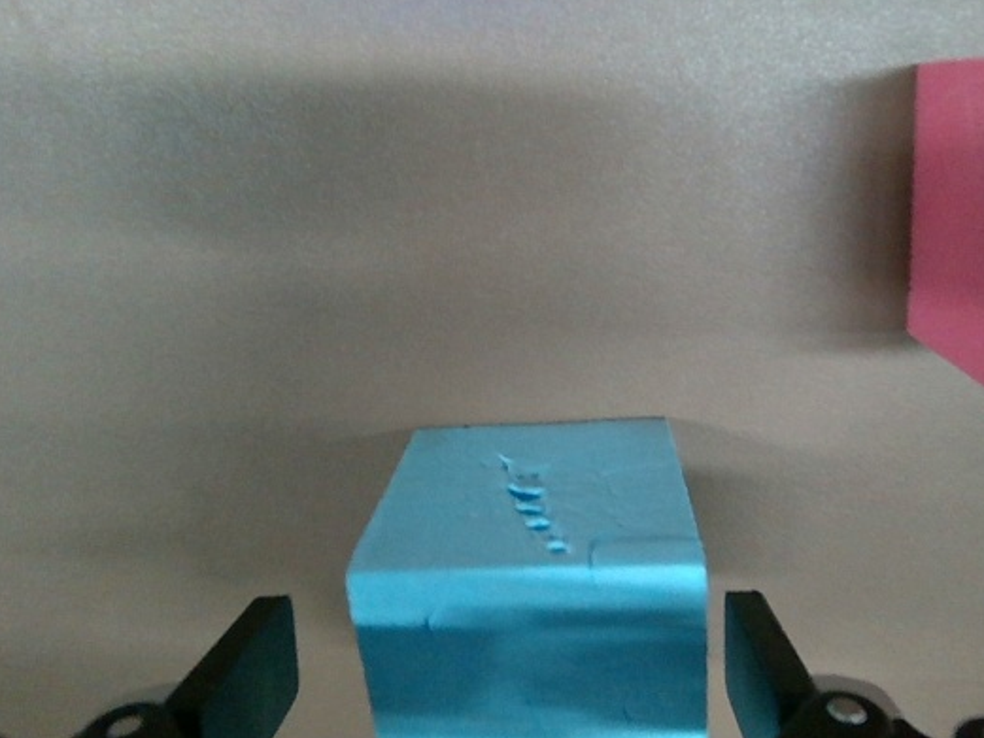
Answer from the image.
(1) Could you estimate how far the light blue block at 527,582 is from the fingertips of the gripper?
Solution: 4.9 cm
